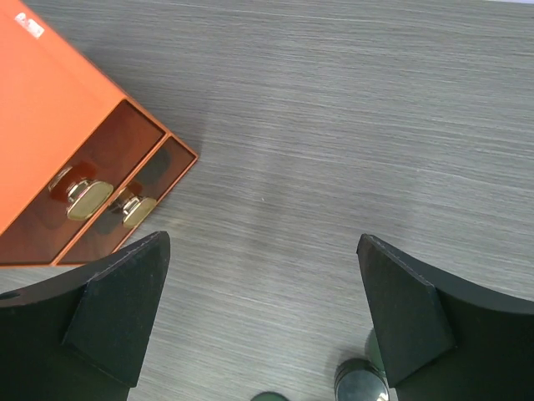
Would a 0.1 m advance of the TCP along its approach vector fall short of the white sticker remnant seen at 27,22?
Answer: yes
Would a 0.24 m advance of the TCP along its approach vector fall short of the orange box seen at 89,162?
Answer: no
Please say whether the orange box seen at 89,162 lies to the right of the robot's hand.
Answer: no
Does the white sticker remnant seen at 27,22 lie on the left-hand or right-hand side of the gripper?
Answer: left
